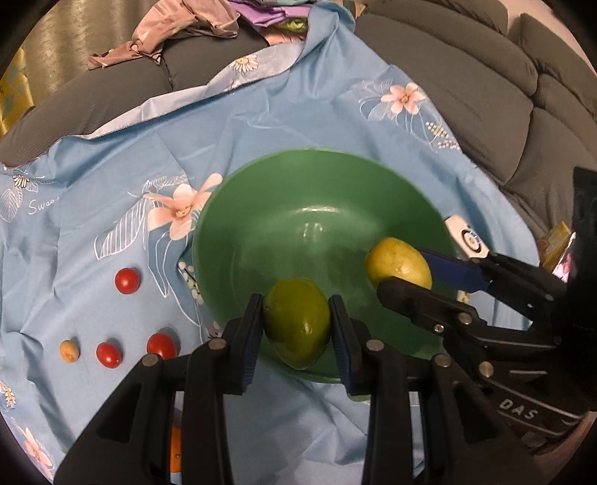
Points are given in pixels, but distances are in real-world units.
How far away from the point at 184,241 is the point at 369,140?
370mm

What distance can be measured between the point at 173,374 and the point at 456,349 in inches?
4.41

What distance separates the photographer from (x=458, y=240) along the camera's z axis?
10.08 inches

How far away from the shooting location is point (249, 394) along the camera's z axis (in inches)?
5.62

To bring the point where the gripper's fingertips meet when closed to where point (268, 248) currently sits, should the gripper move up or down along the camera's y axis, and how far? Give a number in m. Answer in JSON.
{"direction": "up", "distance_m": 0.030}

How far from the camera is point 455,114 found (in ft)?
1.411

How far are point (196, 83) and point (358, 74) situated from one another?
41.5cm

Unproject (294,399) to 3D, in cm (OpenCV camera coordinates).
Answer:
(-0.3, 10.9, 13.3)

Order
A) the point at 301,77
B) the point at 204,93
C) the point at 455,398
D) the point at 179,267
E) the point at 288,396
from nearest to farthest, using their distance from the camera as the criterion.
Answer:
1. the point at 455,398
2. the point at 288,396
3. the point at 179,267
4. the point at 204,93
5. the point at 301,77

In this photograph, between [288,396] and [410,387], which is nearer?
[410,387]

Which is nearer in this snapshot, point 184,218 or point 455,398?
point 455,398

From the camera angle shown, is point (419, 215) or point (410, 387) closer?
point (410, 387)

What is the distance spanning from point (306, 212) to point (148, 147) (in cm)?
32.2

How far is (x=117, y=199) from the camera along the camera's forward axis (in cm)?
25.3

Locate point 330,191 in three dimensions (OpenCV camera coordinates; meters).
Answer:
(0.033, -0.058, 0.244)

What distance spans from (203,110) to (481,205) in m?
0.572

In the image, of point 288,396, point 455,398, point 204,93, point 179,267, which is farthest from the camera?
point 204,93

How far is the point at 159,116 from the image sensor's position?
0.357 meters

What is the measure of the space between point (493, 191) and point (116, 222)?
2.298 ft

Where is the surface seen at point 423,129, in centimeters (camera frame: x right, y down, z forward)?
(28.4, -26.3, 42.2)

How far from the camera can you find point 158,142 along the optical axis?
32.7cm

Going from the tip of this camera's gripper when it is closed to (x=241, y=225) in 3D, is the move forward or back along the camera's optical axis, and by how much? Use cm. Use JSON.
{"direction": "forward", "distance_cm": 7.6}

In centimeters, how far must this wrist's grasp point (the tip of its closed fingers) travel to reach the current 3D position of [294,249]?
10.5

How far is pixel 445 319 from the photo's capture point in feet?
0.269

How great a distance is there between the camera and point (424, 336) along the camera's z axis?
13.2 centimetres

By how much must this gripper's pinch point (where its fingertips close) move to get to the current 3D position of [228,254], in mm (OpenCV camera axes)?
(-61, -25, 60)

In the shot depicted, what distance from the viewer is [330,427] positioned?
12.4 centimetres
